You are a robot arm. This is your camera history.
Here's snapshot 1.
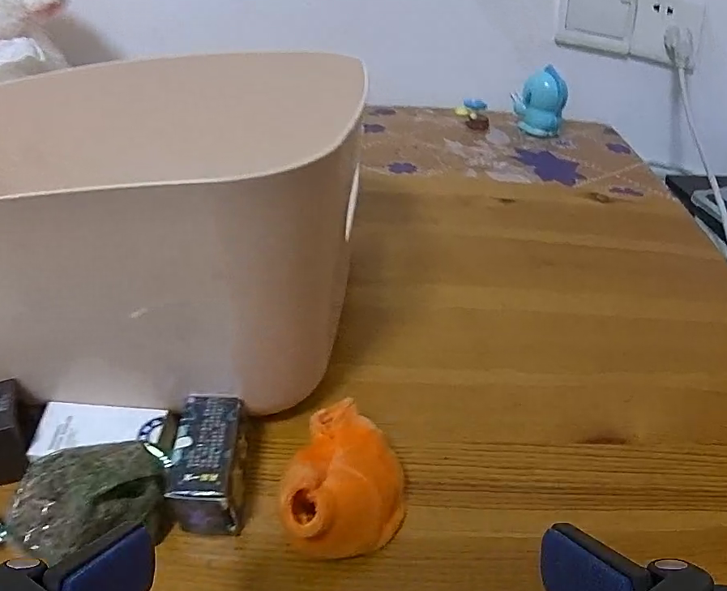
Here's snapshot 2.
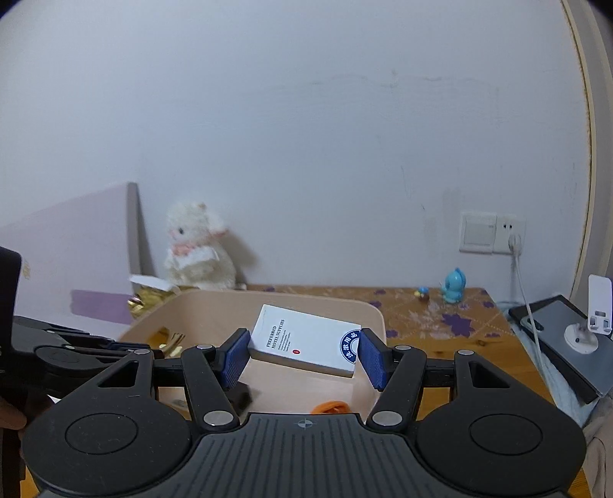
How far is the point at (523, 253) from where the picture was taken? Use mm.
Its depth is about 541mm.

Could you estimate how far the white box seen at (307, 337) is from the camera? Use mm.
I'd estimate 141mm.

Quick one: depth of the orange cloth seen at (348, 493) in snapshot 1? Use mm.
I'd say 197mm.

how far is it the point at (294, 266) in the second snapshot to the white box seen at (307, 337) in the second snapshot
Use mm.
About 525mm, straight-line.

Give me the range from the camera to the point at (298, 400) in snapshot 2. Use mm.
About 347mm from the camera.

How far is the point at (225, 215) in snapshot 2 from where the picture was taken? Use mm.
It's 644mm away.

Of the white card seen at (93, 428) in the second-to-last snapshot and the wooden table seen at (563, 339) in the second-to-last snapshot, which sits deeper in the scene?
My answer is the wooden table.

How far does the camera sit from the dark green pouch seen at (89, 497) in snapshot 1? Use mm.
Looks like 188mm.

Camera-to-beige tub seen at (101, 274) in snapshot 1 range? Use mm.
It's 201mm away.

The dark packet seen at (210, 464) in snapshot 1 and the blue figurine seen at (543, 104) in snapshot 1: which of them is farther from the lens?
The blue figurine, I'd say.

